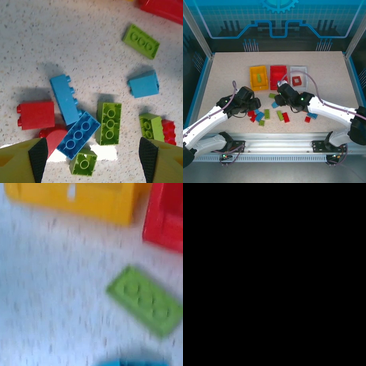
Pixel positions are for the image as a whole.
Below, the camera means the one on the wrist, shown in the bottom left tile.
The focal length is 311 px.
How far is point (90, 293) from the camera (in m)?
0.275
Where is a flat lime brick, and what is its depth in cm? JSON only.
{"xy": [146, 301], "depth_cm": 25.9}
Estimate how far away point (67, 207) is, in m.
0.269
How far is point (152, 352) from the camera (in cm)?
25.5
